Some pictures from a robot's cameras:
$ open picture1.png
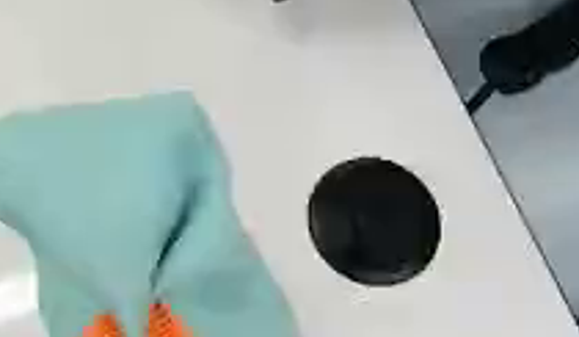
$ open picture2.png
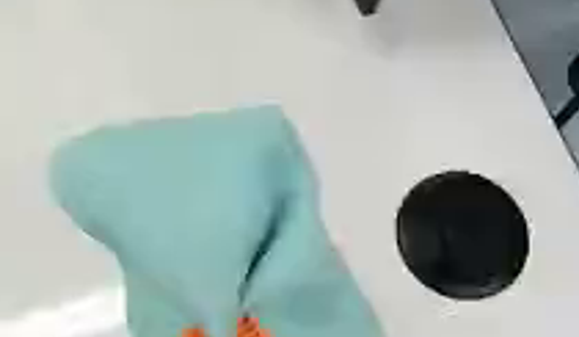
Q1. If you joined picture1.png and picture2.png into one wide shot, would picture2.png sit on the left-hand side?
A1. yes

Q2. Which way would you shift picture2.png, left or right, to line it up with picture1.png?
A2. left

